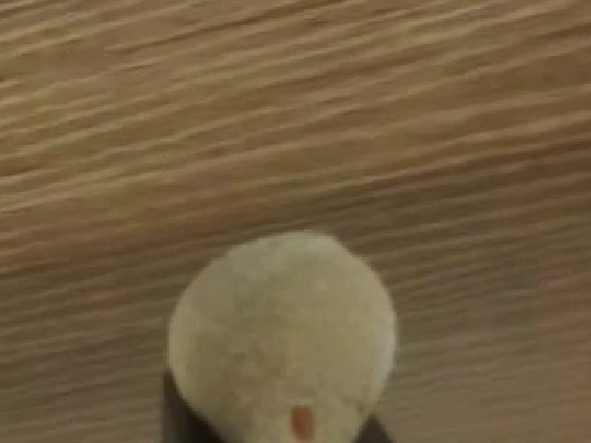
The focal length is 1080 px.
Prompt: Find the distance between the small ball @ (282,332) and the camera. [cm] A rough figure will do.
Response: About 16cm.

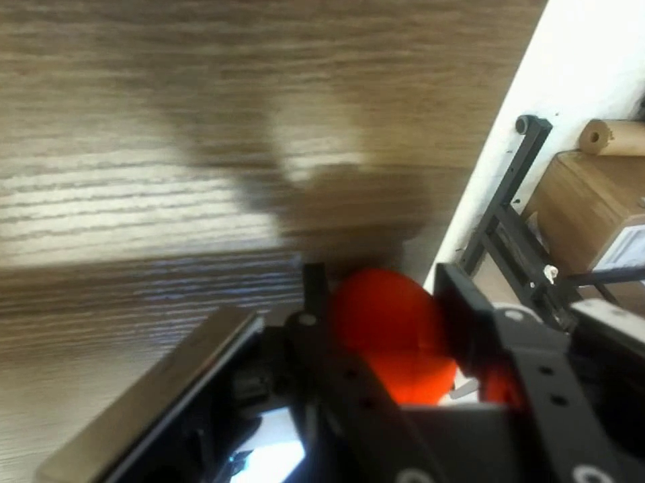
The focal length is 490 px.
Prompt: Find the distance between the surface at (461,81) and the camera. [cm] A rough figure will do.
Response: About 13cm.

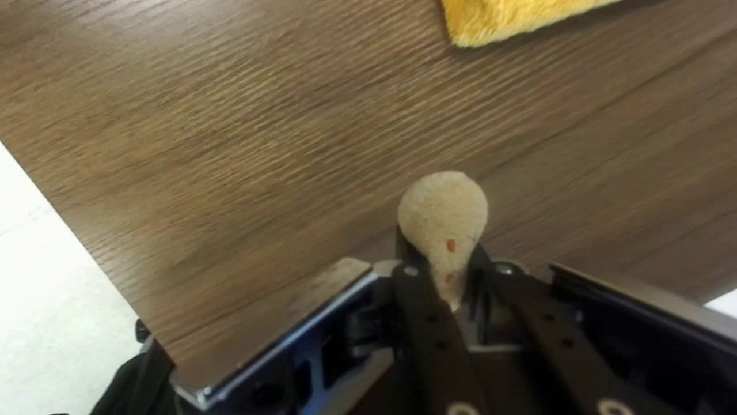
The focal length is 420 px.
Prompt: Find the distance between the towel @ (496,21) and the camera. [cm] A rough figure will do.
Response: About 18cm.

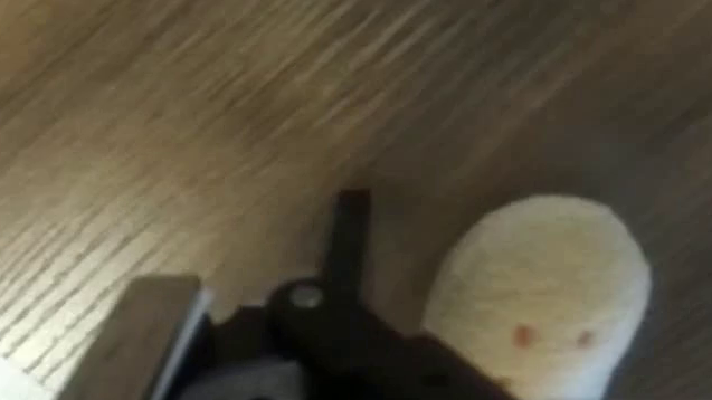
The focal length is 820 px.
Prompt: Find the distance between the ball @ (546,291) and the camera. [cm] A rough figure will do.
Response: About 15cm.

